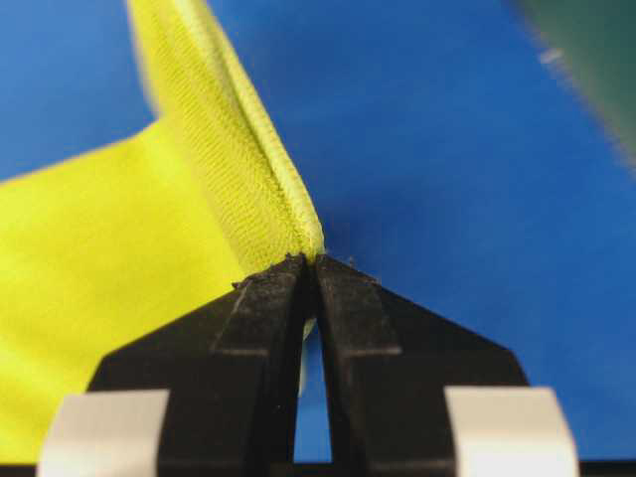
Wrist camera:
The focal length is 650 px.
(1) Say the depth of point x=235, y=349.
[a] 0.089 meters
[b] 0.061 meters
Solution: a
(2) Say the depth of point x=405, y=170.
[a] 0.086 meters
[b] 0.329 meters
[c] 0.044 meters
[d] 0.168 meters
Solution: b
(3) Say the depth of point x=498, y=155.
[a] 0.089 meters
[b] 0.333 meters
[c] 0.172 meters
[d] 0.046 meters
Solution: b
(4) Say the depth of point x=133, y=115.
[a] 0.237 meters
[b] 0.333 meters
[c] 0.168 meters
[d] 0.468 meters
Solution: b
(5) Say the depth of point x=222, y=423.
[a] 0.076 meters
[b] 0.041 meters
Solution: a
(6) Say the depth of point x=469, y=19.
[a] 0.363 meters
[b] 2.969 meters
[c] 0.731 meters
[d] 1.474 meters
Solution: a
